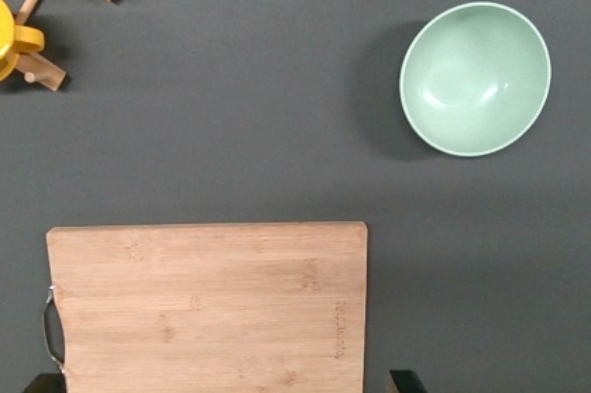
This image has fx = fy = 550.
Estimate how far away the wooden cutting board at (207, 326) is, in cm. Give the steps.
Real size: about 32.4 cm
Opposite edges: (64, 329), (364, 323)
Size in pixels = sqrt((364 - 64)^2 + (329 - 323)^2) = 300 px
Distance from the camera = focal length * real size / size in pixels = 550 * 32.4 / 300 = 59.4 cm
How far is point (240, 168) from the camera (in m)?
0.557
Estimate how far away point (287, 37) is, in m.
0.526
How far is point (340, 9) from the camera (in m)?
0.519
